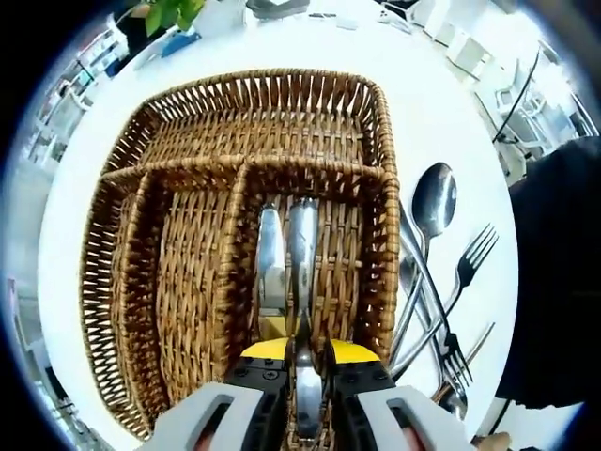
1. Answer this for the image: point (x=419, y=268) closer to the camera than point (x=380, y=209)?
No.
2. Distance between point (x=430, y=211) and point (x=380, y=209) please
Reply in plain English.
approx 6.4 cm
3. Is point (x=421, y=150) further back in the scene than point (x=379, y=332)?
Yes.
